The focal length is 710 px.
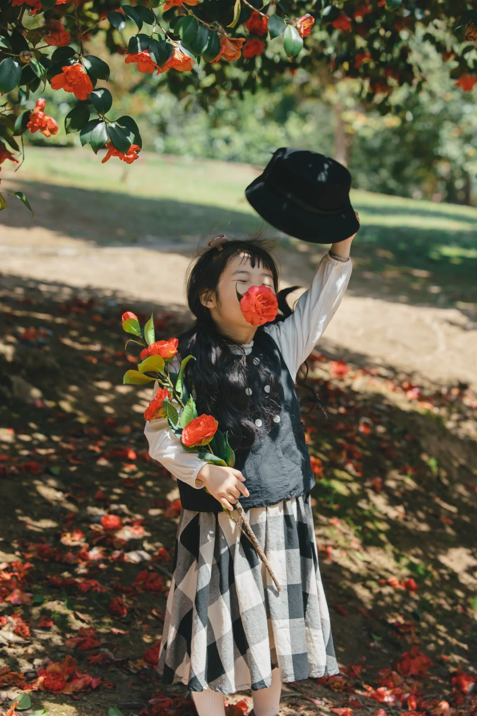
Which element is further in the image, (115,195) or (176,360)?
(115,195)

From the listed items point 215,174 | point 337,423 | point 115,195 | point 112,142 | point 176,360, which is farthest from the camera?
point 215,174

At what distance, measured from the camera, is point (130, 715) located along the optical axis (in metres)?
2.58

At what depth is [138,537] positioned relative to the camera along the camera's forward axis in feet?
12.6

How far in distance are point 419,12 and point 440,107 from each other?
12582mm

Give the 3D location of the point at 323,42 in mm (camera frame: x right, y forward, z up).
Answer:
(537, 4469, 1983)

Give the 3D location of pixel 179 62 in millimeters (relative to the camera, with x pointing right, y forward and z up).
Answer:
(-159, 1930, 802)

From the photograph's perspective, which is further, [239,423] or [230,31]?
[230,31]

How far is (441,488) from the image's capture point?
5.36 metres

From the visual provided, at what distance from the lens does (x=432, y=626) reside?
3.94 metres

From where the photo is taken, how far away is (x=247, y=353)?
2443 millimetres

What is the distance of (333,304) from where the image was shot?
8.41ft

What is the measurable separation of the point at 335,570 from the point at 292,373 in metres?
1.96

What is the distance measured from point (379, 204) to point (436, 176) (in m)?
4.96

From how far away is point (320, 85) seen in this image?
1396 cm

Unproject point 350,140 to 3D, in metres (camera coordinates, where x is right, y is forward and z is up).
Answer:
(2.77, 17.69, 5.40)

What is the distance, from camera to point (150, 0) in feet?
6.70

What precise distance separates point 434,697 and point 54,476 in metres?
2.31

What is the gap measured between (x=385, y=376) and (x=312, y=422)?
1.70m

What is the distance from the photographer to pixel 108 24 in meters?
4.70

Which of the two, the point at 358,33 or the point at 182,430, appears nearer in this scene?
the point at 182,430

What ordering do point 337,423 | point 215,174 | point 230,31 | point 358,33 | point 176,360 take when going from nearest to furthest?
point 176,360
point 230,31
point 358,33
point 337,423
point 215,174

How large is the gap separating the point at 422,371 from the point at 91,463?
4169mm
